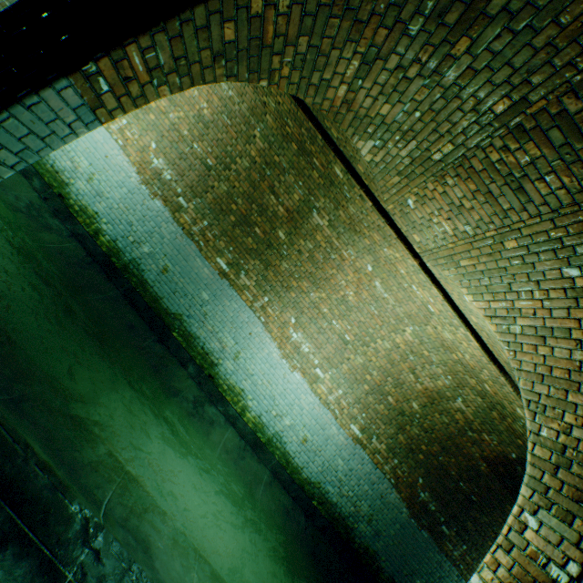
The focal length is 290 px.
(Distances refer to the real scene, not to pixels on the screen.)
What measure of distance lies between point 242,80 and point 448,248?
3124 millimetres

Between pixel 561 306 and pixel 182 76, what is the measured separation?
12.4 feet

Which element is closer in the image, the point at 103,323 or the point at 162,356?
the point at 103,323

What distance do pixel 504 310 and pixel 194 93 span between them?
6800mm

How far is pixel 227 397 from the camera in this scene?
6527 millimetres

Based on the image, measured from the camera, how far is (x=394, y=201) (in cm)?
415

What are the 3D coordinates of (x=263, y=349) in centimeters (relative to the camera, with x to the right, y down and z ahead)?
(-64, 133, 670)

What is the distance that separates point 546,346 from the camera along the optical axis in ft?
9.39

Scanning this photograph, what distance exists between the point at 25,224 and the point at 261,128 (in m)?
4.66

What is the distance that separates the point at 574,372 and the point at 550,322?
18.9 inches

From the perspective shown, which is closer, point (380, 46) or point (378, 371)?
point (380, 46)

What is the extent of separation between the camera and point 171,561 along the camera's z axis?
9.36 feet

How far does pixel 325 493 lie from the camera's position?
6.77 metres

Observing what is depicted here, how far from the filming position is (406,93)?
260cm

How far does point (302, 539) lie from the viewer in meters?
5.99

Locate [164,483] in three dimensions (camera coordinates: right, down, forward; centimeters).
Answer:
(-169, 255, 388)

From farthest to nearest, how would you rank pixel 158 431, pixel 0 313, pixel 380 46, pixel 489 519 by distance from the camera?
pixel 489 519, pixel 158 431, pixel 0 313, pixel 380 46

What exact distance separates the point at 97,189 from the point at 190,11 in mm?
5844

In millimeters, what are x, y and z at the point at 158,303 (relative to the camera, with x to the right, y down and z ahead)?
(-2909, 270, 6398)

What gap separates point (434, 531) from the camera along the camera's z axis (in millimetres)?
7117

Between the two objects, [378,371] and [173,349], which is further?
[378,371]

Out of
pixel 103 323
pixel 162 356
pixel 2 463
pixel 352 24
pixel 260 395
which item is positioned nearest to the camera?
pixel 2 463

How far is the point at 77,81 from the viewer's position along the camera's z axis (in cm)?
173
